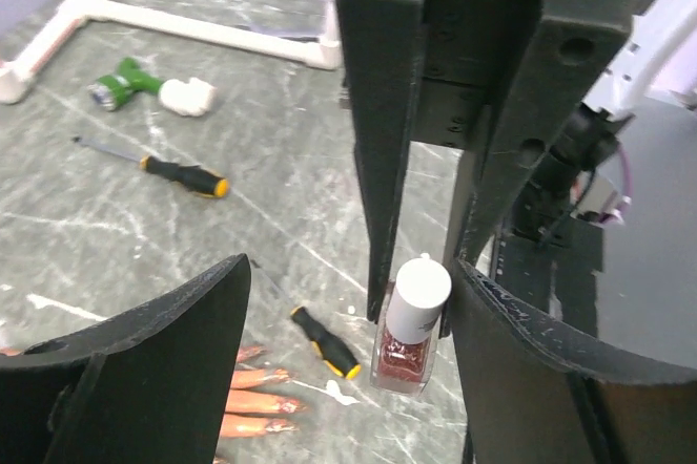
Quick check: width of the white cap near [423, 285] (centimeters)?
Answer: 1.5 cm.
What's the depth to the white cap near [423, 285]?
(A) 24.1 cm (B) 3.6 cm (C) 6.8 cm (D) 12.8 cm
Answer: (D)
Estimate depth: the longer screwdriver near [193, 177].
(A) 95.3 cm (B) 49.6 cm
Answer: (B)
